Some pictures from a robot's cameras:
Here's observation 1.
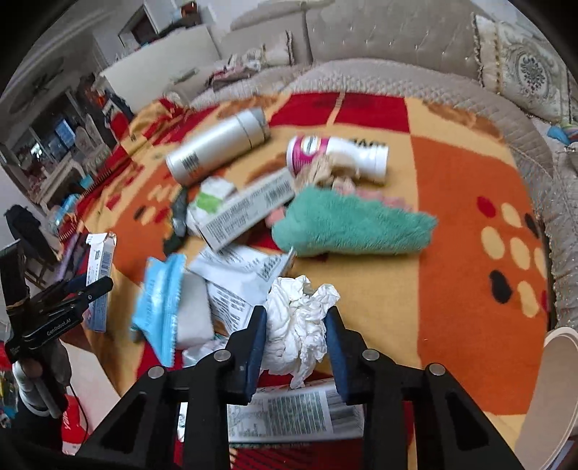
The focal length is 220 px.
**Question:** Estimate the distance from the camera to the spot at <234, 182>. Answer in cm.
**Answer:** ~29.1 cm

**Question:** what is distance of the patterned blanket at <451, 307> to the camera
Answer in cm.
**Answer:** ~14.1 cm

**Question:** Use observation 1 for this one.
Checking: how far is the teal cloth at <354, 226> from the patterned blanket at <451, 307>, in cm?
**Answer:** ~10.4 cm

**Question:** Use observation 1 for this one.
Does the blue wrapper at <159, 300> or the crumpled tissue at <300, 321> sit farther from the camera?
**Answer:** the blue wrapper

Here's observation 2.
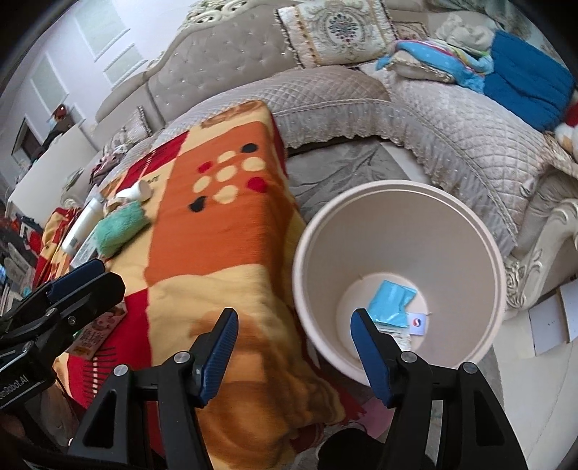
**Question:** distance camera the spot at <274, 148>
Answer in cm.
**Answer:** ~37.9 cm

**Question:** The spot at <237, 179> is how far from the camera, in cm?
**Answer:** ~26.3 cm

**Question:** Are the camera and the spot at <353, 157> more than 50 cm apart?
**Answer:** yes

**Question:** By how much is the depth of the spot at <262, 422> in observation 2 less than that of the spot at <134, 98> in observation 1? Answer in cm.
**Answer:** 87.1 cm

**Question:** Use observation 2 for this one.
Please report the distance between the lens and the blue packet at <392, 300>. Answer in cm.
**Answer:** ~39.6 cm

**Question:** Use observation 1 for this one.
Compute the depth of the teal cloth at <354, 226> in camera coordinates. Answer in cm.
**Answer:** ~15.4 cm

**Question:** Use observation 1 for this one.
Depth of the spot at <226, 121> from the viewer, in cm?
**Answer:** ~28.8 cm

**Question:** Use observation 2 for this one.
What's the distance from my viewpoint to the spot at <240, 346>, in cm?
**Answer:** ~15.1 cm

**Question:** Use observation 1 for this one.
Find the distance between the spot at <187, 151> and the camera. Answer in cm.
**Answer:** ~27.9 cm

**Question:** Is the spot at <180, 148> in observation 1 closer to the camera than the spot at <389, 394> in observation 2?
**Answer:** no

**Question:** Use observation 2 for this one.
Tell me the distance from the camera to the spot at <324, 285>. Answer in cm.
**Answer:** ~33.4 cm

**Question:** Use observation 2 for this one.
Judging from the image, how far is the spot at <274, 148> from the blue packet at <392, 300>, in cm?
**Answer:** ~36.6 cm

